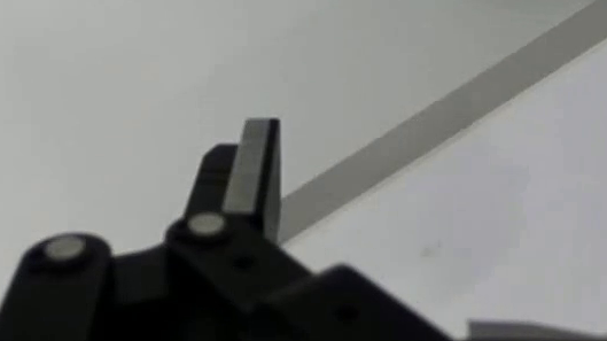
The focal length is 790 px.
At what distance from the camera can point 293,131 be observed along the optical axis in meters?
0.847

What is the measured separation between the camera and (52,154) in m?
0.815

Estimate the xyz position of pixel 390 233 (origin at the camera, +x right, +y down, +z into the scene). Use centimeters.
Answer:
(2.7, 1.9, 24.8)

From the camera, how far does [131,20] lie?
0.831 m

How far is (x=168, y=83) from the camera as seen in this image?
833mm

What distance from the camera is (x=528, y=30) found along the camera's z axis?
2.926 feet

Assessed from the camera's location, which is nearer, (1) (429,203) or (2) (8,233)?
(1) (429,203)

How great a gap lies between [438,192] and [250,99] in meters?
0.608

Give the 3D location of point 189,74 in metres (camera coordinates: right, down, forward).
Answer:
(-0.121, -0.104, 0.836)

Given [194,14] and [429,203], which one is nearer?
[429,203]

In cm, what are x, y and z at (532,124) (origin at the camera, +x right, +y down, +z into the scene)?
(7.3, -1.5, 25.0)

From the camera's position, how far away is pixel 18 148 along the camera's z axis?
0.812 meters

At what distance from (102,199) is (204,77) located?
6.45 inches

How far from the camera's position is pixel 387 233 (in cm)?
24.7

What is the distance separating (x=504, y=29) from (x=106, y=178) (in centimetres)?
47.1

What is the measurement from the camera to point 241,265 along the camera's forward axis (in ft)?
0.368

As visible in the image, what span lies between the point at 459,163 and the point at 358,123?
0.612 m

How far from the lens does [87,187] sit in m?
0.818

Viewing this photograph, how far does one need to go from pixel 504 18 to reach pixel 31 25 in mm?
523
